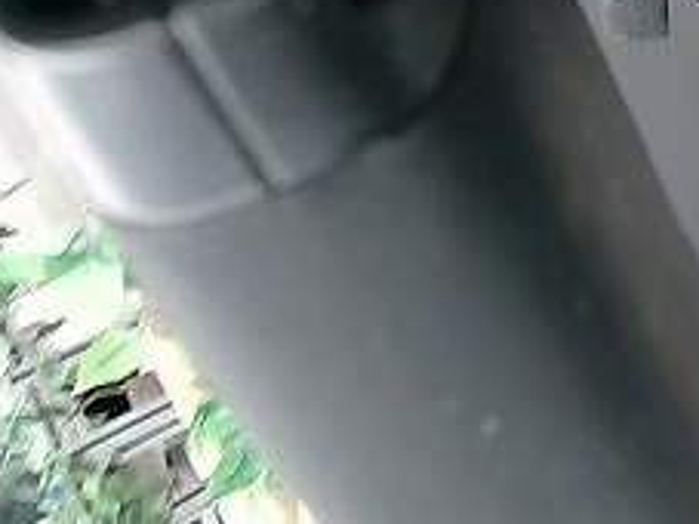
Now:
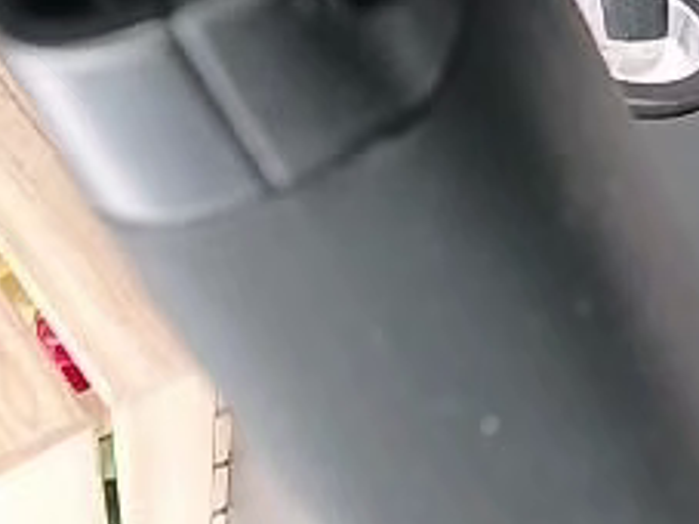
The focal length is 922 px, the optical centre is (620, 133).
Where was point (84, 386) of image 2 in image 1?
hidden
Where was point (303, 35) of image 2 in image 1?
on the gripper
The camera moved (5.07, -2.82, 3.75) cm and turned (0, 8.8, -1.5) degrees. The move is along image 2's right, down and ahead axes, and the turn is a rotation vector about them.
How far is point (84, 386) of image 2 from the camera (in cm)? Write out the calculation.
In image 1: hidden, so can't triangulate
Depth by eye ≈ 54.3 cm
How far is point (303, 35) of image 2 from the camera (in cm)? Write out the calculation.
In image 1: it moves with the camera, so can't triangulate
Depth by eye ≈ 5.4 cm
